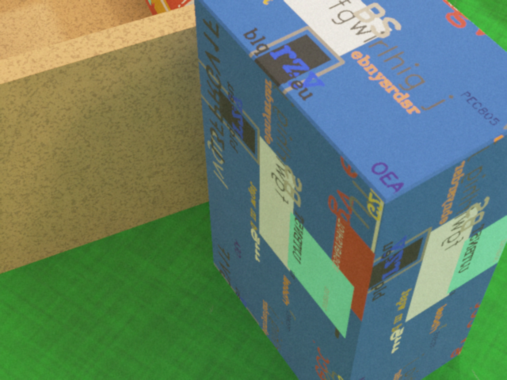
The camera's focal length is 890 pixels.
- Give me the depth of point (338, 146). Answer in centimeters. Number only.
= 25.2
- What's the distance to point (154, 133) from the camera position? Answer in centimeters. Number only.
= 39.3
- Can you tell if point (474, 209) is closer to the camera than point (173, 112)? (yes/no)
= Yes
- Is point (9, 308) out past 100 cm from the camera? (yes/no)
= No
